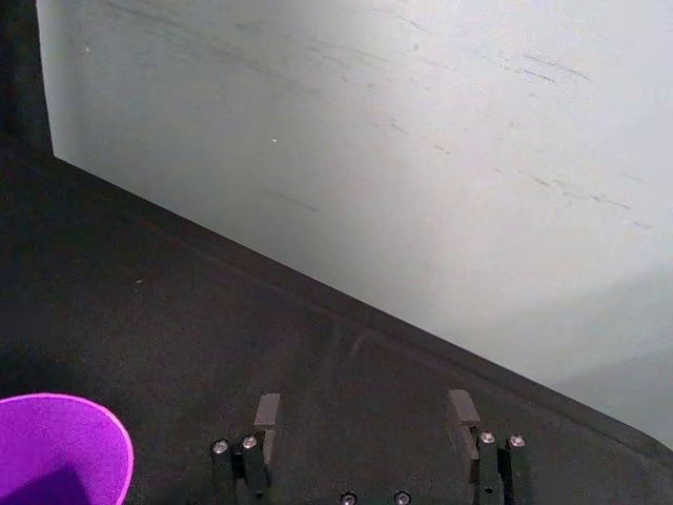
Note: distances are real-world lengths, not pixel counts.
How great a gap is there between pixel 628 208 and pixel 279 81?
557 mm

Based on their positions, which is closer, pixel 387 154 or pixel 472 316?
pixel 387 154

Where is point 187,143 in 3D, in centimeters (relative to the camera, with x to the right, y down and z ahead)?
(-27.5, -20.3, 76.7)

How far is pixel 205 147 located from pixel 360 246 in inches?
13.26

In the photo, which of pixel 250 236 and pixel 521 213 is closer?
pixel 521 213

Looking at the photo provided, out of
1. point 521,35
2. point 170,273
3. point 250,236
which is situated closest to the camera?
point 170,273

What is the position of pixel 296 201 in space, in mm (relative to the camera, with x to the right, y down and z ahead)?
(-71, -92, 740)

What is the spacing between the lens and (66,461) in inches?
6.34

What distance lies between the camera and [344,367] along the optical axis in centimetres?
33.7

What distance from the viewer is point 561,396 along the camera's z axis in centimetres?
37.9

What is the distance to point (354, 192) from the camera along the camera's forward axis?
700 millimetres

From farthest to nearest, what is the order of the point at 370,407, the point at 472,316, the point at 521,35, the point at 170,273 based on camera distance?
the point at 472,316 → the point at 521,35 → the point at 170,273 → the point at 370,407

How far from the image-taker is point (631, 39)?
511mm

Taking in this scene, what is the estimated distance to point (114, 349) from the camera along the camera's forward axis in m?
0.289

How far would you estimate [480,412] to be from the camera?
33.9 cm

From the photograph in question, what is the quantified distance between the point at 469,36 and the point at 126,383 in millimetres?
583

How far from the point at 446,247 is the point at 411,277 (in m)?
0.082

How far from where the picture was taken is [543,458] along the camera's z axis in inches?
12.51

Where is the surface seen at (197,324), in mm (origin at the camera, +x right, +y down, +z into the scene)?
(-111, 57, 331)

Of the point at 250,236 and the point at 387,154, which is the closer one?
the point at 387,154

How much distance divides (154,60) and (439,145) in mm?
521

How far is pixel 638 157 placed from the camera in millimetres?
552

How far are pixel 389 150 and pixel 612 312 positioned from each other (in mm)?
428
